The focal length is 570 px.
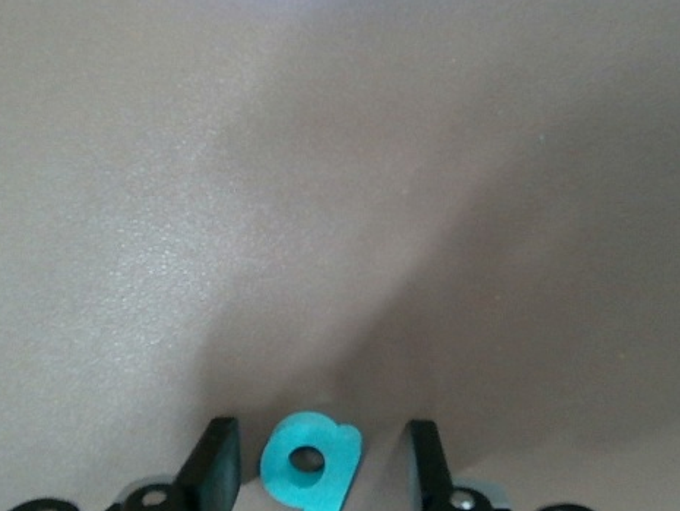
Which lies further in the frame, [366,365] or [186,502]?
[366,365]

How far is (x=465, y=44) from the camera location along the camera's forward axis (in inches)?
5.52

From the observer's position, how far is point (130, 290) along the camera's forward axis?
0.156 metres

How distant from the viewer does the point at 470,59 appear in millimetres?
141

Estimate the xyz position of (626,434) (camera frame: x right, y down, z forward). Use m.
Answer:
(0.079, 0.049, 0.152)

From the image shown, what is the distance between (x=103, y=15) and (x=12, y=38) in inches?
0.98

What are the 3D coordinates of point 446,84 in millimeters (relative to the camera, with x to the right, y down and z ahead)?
(27, -44, 142)

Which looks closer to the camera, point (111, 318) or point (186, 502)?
point (186, 502)

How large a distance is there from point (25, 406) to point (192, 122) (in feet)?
0.306

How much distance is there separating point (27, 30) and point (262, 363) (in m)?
0.107

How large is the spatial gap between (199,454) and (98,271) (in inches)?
2.23

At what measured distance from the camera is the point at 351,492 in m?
0.160

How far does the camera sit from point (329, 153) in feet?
0.481

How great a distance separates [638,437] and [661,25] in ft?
0.356

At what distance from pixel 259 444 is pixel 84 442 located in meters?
0.050

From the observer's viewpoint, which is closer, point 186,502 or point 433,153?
point 186,502

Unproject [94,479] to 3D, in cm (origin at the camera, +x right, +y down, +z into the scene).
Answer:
(-7.0, 6.4, 16.5)

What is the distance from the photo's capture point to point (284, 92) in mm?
145

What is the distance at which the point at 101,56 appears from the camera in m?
0.147

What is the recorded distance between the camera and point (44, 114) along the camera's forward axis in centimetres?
15.0

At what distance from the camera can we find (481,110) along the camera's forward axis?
0.142m
